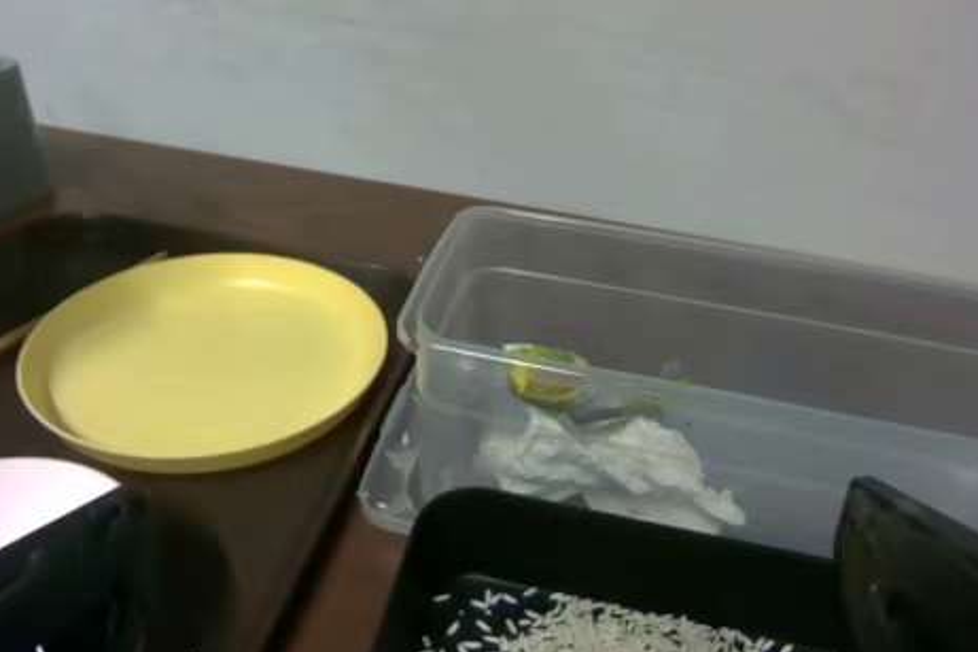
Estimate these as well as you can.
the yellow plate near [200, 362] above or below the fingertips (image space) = above
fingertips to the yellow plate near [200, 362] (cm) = 32.4
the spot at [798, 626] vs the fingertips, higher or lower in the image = lower
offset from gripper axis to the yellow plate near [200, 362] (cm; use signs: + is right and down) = (-15.8, 12.1)
